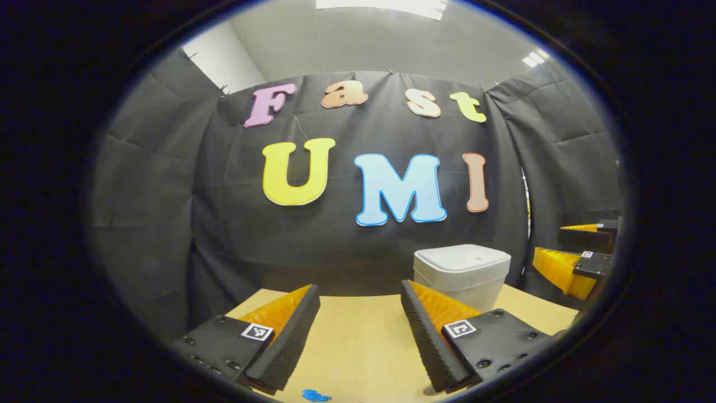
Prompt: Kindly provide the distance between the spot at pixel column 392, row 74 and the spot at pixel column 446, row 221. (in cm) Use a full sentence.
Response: As the crow flies, the spot at pixel column 392, row 74 to the spot at pixel column 446, row 221 is 102.6 cm.

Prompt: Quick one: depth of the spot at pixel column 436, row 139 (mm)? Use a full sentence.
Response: The spot at pixel column 436, row 139 appears at a camera distance of 777 mm.

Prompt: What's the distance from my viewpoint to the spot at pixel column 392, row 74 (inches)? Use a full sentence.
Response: Along the camera's viewing axis, the spot at pixel column 392, row 74 is 31.4 in out.

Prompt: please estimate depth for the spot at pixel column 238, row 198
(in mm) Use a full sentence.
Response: The estimated depth of the spot at pixel column 238, row 198 from the camera is 758 mm.

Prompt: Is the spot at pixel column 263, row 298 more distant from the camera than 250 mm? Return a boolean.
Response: True

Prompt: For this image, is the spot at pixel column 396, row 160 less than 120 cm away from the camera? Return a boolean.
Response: True

